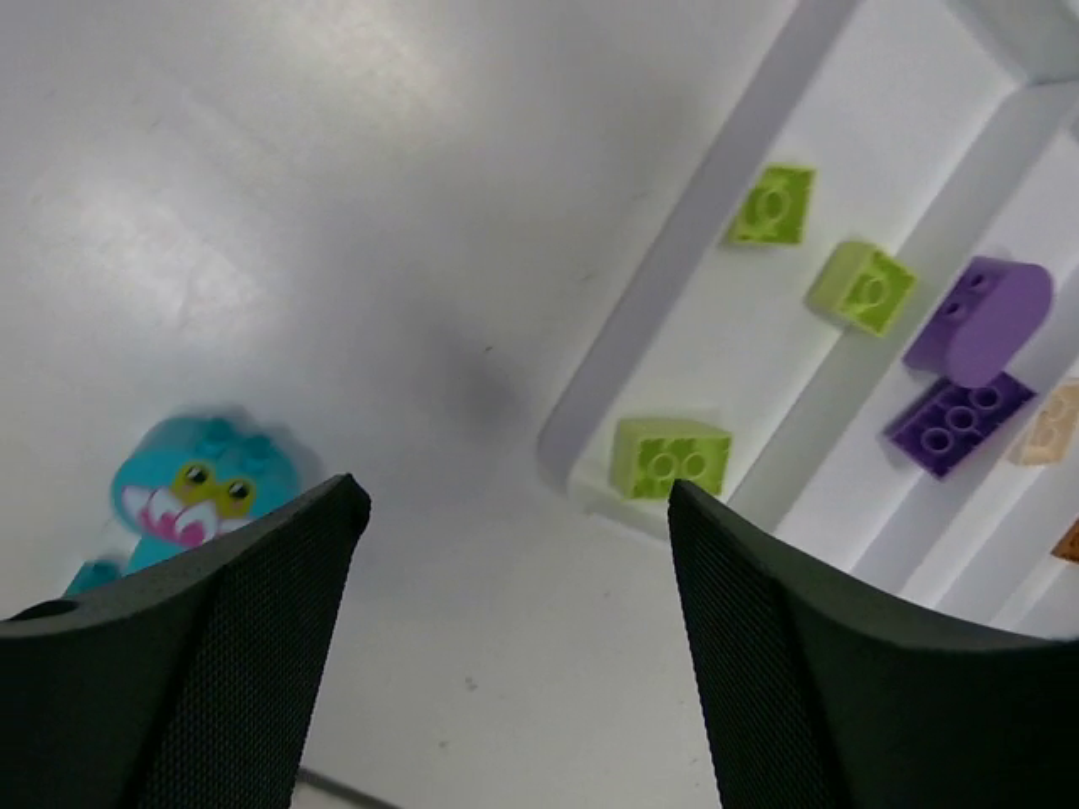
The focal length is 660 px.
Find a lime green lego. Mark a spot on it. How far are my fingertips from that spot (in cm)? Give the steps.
Where the fingertips would meet: pixel (510, 487), depth ≈ 14.9 cm
Lime green lego: pixel (658, 450), depth ≈ 29.0 cm
Ahead = object depth − fingertip depth = 29.0 − 14.9 = 14.1 cm
Right of the fingertips ≈ 5.9 cm
Down from the fingertips ≈ 0.1 cm
Distance = √(ahead² + right² + down²) = √(14.1² + 5.9² + 0.1²) = 15.3 cm
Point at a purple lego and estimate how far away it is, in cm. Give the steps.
Location: (998, 304)
Edge pixels: (946, 376), (1028, 263)
Size in pixels = √((1028 − 946)² + (376 − 263)²) = 140 px
Real size ≈ 6.0 cm
Depth = focal length × real size ÷ size in pixels = 660 × 6.0 ÷ 140 = 28.3 cm
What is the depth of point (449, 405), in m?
0.282
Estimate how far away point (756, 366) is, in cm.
31.2
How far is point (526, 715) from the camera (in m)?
0.354
